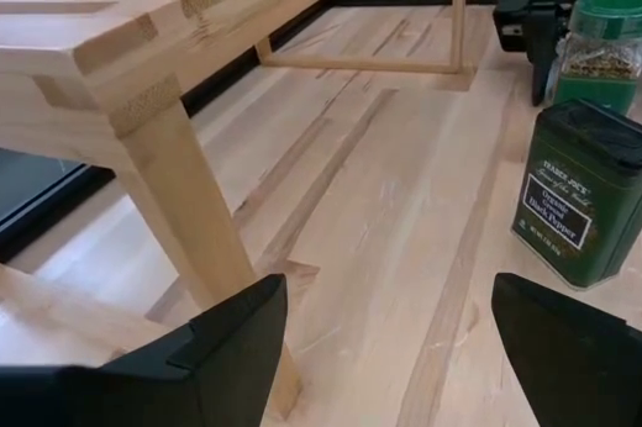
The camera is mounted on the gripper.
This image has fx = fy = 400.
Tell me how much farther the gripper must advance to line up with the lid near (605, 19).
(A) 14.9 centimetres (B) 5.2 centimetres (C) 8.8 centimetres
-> A
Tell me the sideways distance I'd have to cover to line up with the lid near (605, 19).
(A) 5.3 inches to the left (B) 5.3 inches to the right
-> B
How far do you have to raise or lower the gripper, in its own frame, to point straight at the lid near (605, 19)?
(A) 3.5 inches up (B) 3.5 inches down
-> A
